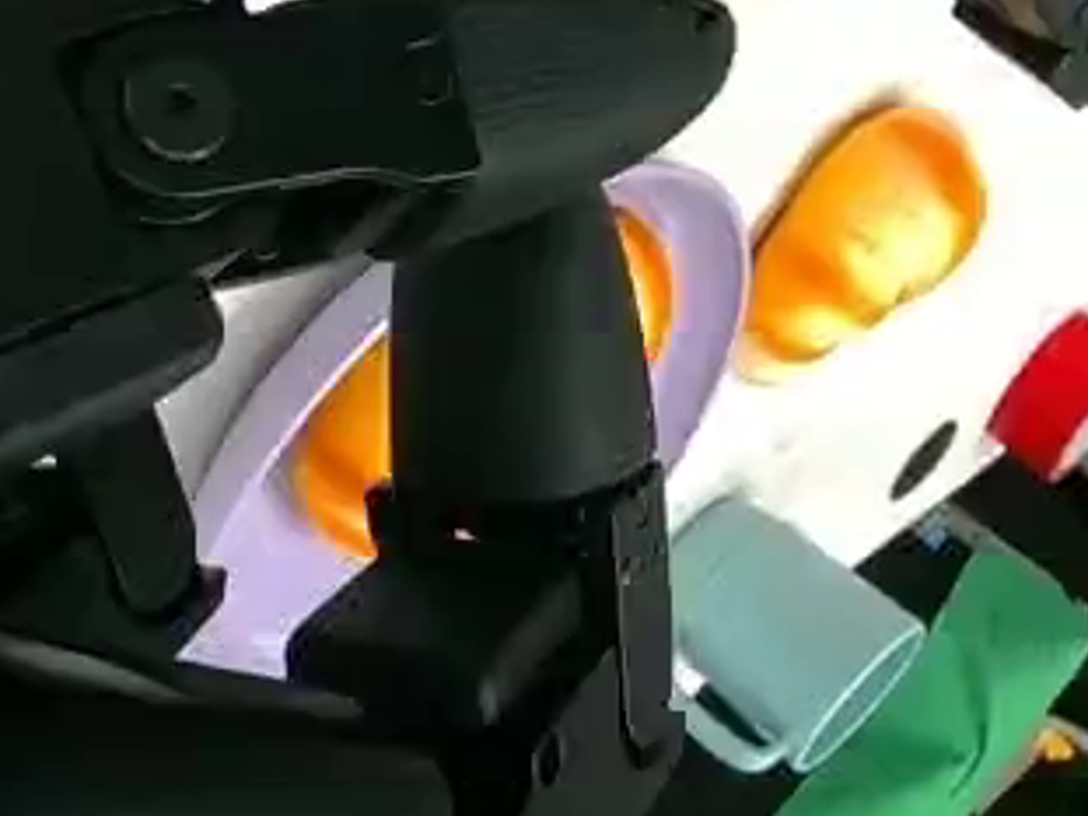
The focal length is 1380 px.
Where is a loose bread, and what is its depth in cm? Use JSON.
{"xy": [865, 236], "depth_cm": 43.0}
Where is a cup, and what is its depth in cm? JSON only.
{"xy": [792, 639], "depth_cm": 55.1}
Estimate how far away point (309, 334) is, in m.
0.288
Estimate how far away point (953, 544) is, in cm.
129.6
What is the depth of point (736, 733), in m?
0.568
